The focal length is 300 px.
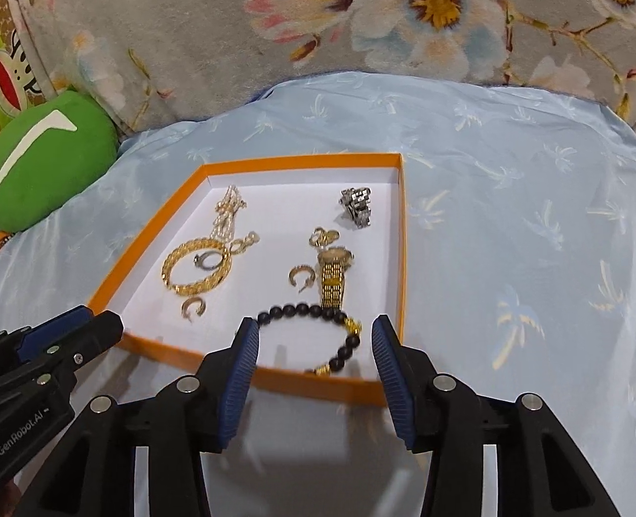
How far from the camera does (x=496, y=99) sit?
31.0 centimetres

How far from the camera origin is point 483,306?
0.166 metres

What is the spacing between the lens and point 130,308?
8.15 inches

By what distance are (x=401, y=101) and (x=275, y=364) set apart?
0.322 metres

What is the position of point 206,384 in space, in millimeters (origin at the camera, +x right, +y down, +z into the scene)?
(-32, 36, 78)

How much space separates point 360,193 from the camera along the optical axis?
21.6 centimetres

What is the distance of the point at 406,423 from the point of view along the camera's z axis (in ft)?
0.233

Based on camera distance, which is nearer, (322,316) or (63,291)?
(322,316)

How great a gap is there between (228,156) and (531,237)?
0.341 m

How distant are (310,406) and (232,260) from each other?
130 millimetres

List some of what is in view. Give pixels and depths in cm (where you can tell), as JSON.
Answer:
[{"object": "silver watch", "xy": [356, 206], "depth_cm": 22.0}, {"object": "black bead bracelet", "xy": [313, 311]}, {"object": "green plush cushion", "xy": [47, 165]}, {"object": "gold watch", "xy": [333, 274], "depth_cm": 18.9}, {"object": "grey floral quilt", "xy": [363, 17], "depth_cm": 30.8}, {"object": "orange box", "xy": [399, 235]}]

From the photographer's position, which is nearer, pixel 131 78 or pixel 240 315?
pixel 240 315

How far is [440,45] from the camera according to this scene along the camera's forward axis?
315 mm

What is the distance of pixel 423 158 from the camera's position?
0.287 meters

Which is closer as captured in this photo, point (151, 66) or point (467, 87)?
point (467, 87)

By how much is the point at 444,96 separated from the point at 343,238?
246 mm

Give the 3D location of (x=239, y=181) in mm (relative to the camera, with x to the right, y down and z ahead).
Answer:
(-82, -80, 305)

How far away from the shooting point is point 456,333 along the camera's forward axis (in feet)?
0.518
